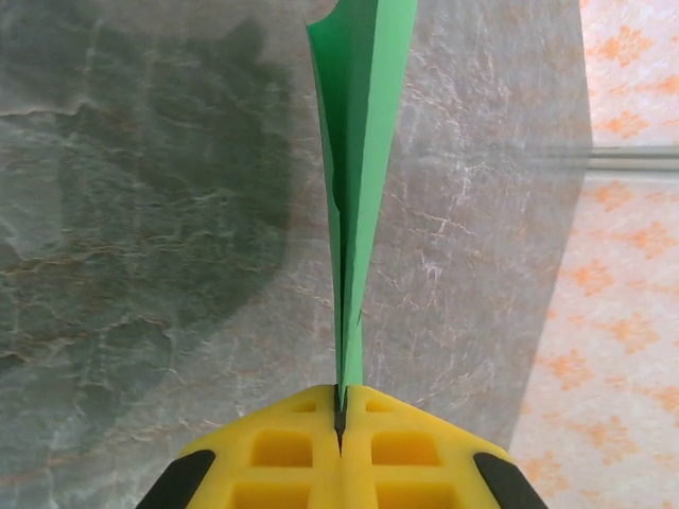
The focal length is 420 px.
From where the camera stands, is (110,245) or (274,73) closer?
(110,245)

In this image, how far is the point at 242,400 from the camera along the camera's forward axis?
6.30 inches

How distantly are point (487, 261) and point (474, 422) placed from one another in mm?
157

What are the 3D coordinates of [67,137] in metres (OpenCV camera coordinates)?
(-0.069, -0.028, 0.102)

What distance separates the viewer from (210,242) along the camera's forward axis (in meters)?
0.139

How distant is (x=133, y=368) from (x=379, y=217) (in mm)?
131

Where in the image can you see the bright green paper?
[364, 159]

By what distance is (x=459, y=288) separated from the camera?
12.08 inches

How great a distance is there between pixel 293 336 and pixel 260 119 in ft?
0.292

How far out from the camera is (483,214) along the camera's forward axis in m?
0.320

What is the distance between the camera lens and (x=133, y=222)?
11.8cm

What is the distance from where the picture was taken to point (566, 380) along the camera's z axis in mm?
569

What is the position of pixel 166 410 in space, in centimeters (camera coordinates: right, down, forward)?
(-5.8, 5.3, 13.5)

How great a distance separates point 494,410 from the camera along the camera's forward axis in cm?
43.0

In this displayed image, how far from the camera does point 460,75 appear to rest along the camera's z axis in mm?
258

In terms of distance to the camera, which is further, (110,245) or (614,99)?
(614,99)

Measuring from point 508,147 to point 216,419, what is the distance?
30.2 cm

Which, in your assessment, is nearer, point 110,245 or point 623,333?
point 110,245
